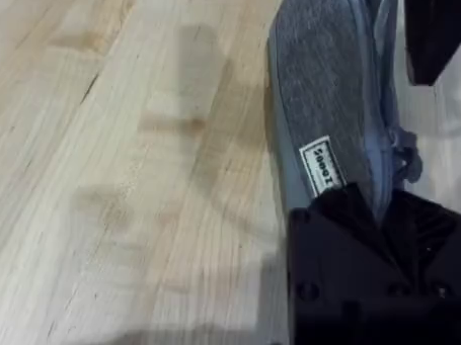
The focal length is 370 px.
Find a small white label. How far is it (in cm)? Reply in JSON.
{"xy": [319, 161], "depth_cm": 21.9}
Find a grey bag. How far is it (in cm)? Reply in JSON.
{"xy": [344, 146], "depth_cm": 21.1}
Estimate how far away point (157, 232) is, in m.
0.23
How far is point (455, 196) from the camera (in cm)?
27.3
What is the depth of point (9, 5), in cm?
30.4
